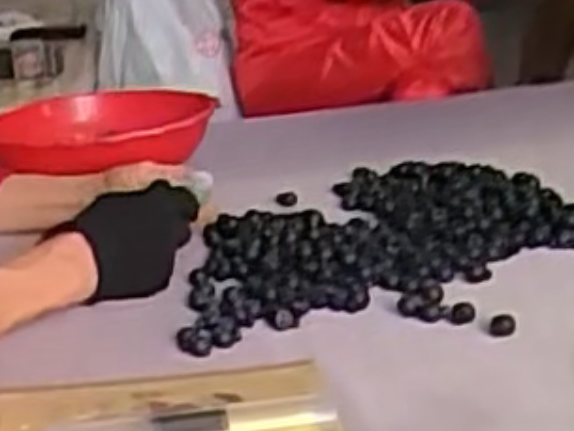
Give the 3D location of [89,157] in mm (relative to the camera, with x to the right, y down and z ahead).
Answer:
(-180, -54, 1081)

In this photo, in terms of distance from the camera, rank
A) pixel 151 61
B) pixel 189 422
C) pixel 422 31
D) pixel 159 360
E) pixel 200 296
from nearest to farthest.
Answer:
pixel 189 422 < pixel 159 360 < pixel 200 296 < pixel 422 31 < pixel 151 61

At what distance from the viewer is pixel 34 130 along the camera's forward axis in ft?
4.133

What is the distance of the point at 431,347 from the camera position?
78.6cm

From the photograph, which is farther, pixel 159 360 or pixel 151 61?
pixel 151 61

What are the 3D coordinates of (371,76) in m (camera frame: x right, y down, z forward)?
(0.133, -0.223, 1.989)

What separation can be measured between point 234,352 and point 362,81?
1.270 metres

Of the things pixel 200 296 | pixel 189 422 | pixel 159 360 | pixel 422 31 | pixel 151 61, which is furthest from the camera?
pixel 151 61

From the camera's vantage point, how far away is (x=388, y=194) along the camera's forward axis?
42.25 inches

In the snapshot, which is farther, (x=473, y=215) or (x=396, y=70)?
(x=396, y=70)

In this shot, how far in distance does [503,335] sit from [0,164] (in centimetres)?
51.2

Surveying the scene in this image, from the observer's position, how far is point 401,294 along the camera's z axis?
0.852 metres

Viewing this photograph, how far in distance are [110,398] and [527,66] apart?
1.093m

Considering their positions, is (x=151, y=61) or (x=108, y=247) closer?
(x=108, y=247)

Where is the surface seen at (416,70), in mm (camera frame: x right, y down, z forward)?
(203, -230, 1981)

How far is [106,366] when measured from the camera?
0.800m

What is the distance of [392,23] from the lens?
78.64 inches

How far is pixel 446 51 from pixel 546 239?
3.485 feet

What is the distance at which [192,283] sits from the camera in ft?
2.958

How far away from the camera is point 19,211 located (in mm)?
1069

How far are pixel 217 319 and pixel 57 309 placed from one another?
12.5 cm

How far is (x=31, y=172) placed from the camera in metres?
1.068

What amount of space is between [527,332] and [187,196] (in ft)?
0.924
